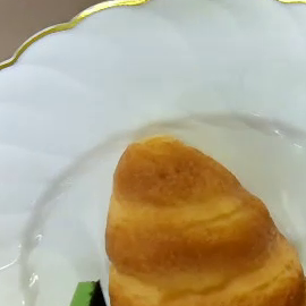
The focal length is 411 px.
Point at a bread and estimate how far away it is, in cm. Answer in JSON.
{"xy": [204, 293], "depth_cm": 10.7}
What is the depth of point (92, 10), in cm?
10.4
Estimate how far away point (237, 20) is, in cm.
10.6
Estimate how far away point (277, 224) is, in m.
0.138
